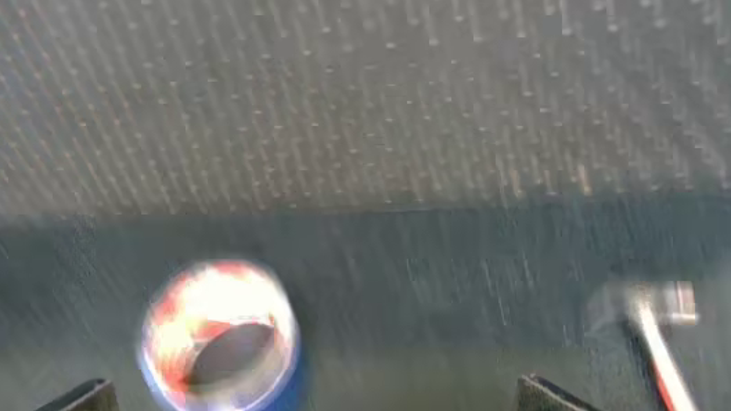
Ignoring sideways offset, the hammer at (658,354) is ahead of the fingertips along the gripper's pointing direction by 0.132 metres.
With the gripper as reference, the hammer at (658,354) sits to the right.
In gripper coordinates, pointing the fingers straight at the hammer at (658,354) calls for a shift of 0.197 metres right and 0.106 metres down.
